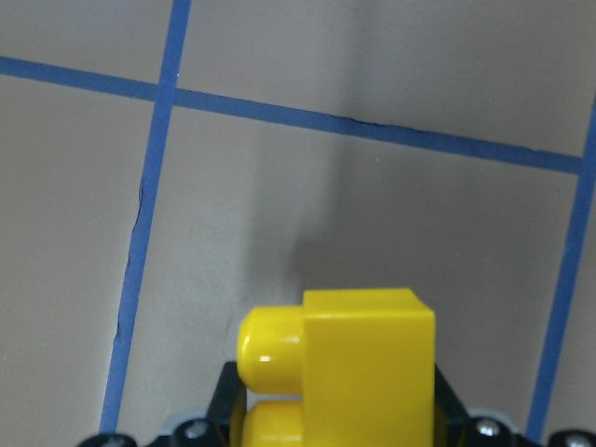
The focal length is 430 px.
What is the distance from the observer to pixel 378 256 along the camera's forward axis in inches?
9.59

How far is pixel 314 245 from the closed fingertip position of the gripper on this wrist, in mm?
96

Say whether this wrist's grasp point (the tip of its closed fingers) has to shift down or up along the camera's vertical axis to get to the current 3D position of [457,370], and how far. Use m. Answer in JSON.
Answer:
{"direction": "down", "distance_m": 0.025}

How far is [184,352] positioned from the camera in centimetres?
24.8

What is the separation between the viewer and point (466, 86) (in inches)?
9.40

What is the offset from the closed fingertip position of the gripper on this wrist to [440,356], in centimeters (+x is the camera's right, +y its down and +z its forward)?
(6.7, 1.7, 8.5)

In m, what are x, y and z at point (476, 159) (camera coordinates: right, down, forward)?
(0.098, -0.037, 0.240)

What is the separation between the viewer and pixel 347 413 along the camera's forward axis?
0.415 ft

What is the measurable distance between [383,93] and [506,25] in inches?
3.02

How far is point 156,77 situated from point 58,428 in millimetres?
212

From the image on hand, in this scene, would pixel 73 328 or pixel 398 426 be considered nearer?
pixel 398 426

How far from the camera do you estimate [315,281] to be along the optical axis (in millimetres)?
245

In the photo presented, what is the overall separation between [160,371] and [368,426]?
16.1cm

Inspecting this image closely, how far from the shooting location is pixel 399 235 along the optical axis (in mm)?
243

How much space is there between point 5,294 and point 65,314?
0.04 meters

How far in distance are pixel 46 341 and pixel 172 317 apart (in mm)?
76

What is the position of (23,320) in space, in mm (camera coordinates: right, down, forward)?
(-161, 55, 250)

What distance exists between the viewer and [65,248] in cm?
24.7

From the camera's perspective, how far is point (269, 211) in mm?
244

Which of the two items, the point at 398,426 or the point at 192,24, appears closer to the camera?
the point at 398,426

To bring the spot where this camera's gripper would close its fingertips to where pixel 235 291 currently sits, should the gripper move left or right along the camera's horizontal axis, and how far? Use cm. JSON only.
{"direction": "left", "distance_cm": 5.0}

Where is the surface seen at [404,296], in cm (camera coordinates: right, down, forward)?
(3.4, 2.3, 14.2)

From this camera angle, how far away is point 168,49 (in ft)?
0.79

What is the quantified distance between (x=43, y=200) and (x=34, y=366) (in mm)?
97
